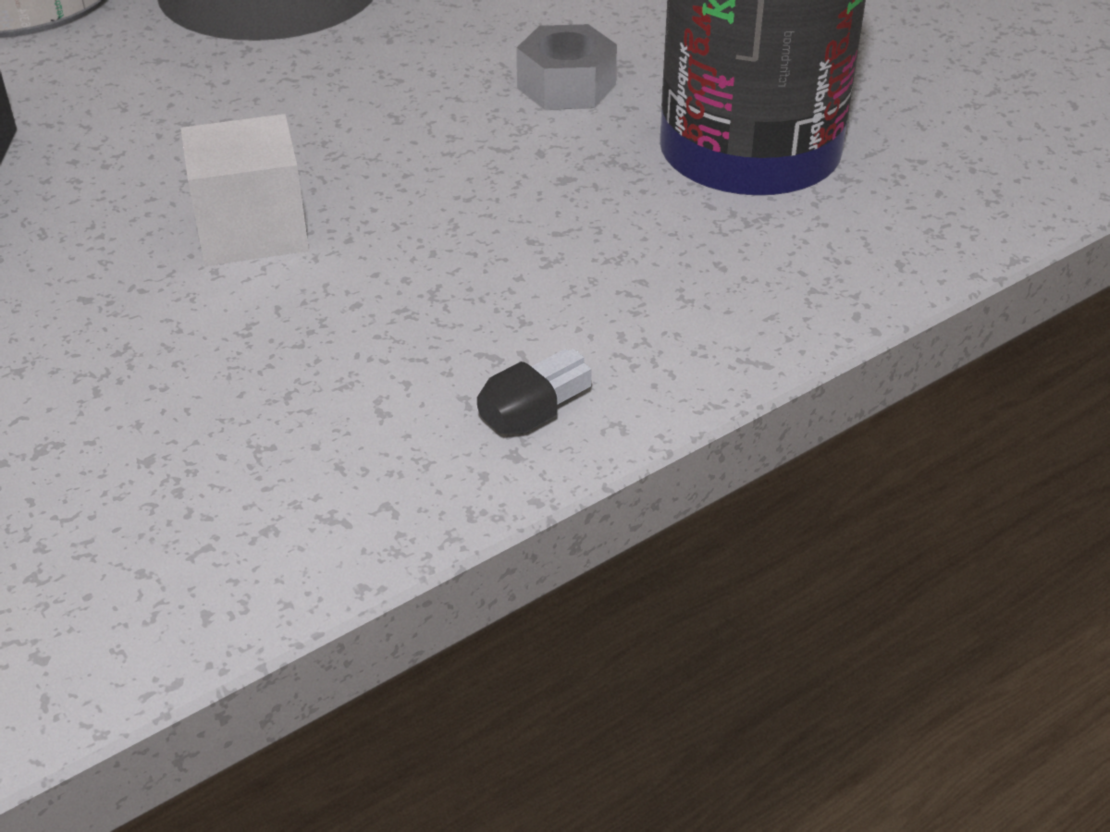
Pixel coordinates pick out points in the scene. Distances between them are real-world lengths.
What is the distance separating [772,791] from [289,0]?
0.964m

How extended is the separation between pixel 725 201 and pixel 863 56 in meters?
0.115

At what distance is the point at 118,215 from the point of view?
499mm

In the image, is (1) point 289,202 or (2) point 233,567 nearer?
(2) point 233,567

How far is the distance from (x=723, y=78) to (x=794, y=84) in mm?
23

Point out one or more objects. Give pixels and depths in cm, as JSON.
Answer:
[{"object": "nut", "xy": [566, 67], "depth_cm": 53.8}, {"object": "plug", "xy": [532, 391], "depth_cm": 41.4}]

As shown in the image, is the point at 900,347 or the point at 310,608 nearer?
the point at 310,608

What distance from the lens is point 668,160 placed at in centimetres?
52.2

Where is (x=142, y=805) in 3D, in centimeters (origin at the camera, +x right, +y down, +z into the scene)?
(-9.9, 9.4, 36.1)

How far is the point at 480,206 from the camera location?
19.79 inches

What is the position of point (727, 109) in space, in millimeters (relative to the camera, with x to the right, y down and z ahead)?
(56, -100, 488)

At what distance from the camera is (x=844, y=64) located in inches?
19.14

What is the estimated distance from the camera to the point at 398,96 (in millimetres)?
555

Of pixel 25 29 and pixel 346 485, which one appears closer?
pixel 346 485

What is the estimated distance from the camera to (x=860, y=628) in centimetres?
148.5

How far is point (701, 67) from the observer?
19.07 inches

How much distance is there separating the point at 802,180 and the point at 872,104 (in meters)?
0.065

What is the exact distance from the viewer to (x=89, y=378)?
438 mm
